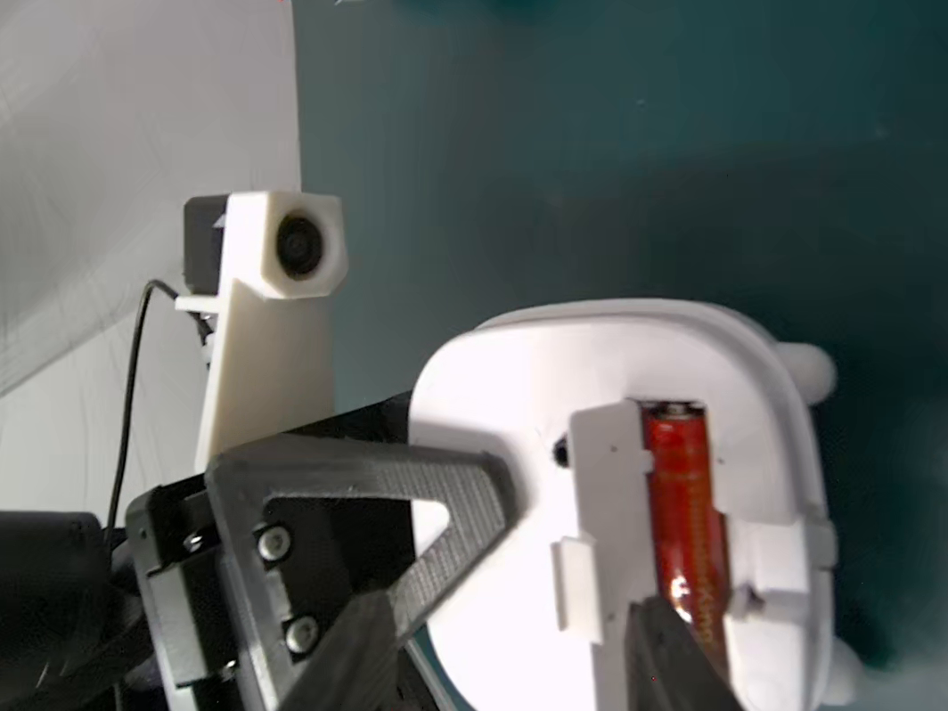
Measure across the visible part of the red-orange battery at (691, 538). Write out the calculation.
Real span ≈ 1.2 cm
Endpoints: (654, 542), (725, 535)
Span in the image = √((725 - 654)² + (542 - 535)²) = 71 px
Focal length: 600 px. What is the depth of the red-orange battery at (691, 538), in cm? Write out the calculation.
Distance from the camera = focal length · real span / span in the image = 600 · 1.2 / 71 = 10.1 cm
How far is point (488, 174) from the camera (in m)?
0.263
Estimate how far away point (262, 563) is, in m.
0.140
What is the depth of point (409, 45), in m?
0.338
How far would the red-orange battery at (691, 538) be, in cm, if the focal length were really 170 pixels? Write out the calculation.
Distance from the camera = focal length · real span / span in the image = 170 · 1.2 / 71 = 2.9 cm
